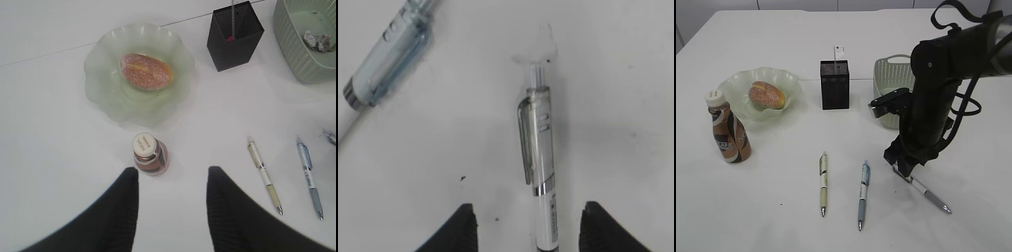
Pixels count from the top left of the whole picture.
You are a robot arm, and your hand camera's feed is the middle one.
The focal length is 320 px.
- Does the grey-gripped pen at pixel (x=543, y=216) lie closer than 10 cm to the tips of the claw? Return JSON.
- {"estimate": true}
